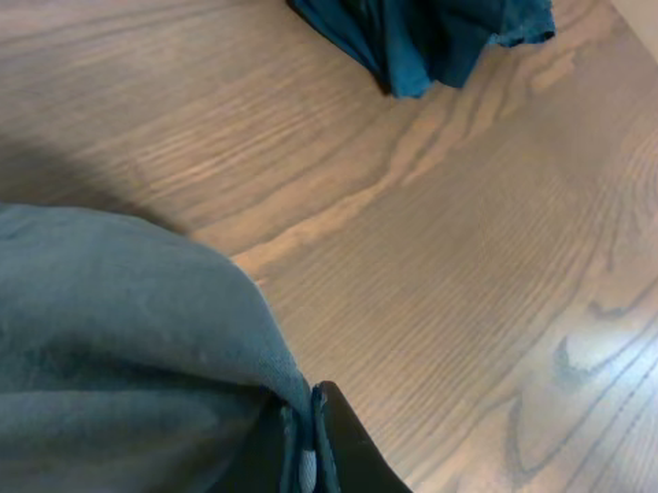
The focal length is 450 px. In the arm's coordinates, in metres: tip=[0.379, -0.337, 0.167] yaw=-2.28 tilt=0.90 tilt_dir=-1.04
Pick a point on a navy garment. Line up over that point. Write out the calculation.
Navy garment: at (417, 40)
Going straight down, the gripper lands at: (185, 414)
Offset right in the image ≈ 0.142 m
Offset up in the image ≈ 0.279 m
Image right, in the arm's axes = (cos(yaw), sin(yaw)) = (cos(-2.28), sin(-2.28)) = (-0.651, -0.759)
Image up, in the arm's axes = (-sin(yaw), cos(yaw)) = (0.759, -0.651)
Move = offset right × image right + offset up × image up = 0.142 × (-0.651, -0.759) + 0.279 × (0.759, -0.651) = (0.119, -0.289) m
Goal = tip + move = (0.379, -0.337) + (0.119, -0.289) = (0.498, -0.626) m
Distance to move = √(0.119² + (-0.289)²) = 0.313 m
Already lined up (within 0.02 m)? 0.313 ≥ 0.02, so no
